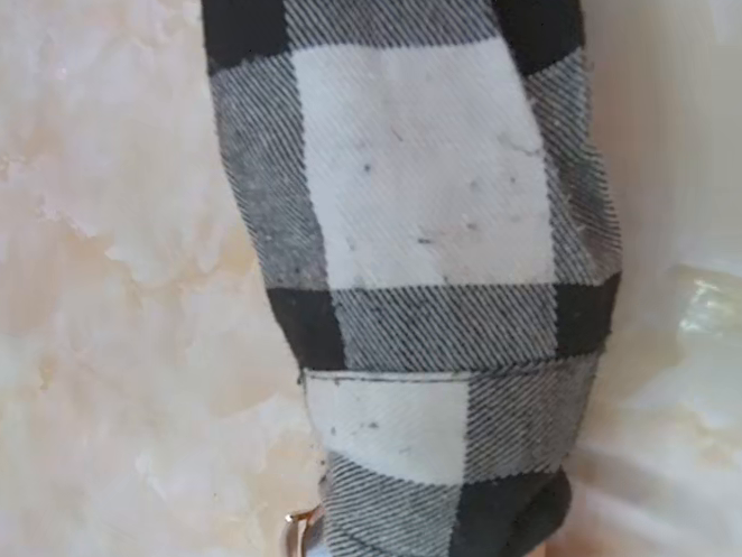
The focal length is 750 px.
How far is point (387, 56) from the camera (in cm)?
12.2
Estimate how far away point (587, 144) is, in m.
0.12
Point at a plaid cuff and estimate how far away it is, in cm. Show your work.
Pixel: (392, 17)
Opposite edges: (227, 172), (588, 122)
Span in the image = √((588 − 227)² + (172 − 122)²) = 364 px
True span ≈ 6.3 cm
Depth = focal length × true span / span in the image = 750 × 6.3 / 364 = 13.0 cm
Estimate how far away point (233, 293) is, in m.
0.22
